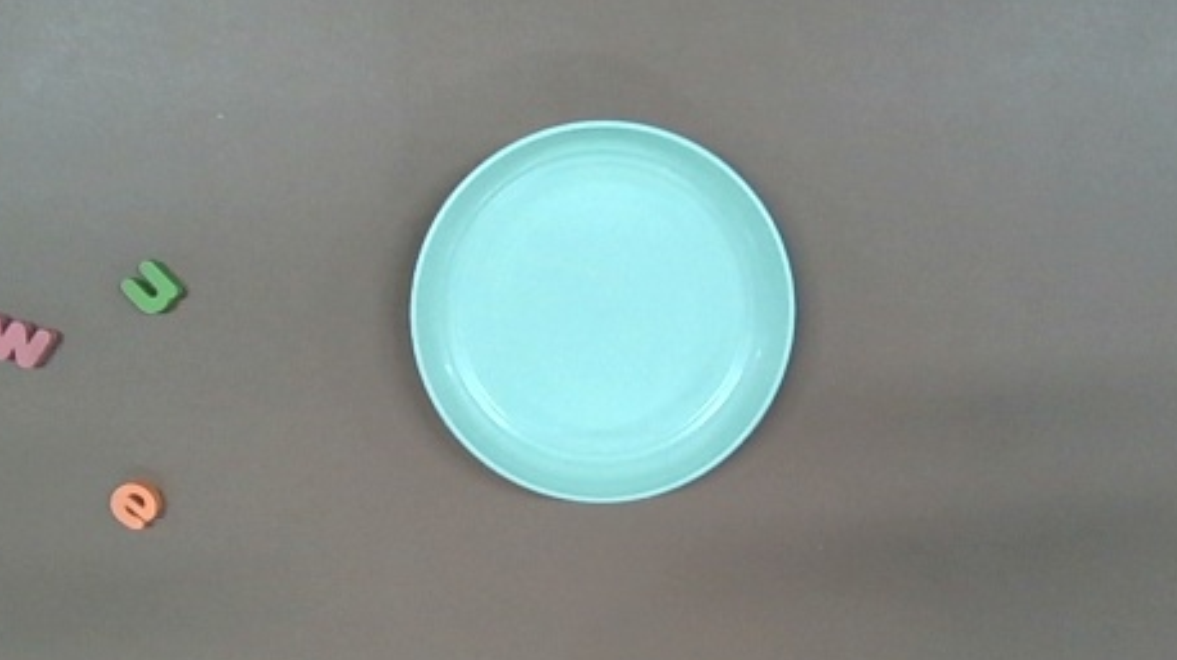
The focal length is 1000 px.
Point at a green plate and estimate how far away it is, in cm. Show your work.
Location: (602, 312)
Edges: (409, 312), (795, 312)
Span in the image = 795 - 409 = 386 px
Actual span ≈ 20.0 cm
Depth = focal length · actual span / span in the image = 1000 · 20.0 / 386 = 51.8 cm
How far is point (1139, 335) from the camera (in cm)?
54.4
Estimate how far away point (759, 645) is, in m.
0.587
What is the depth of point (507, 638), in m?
0.584
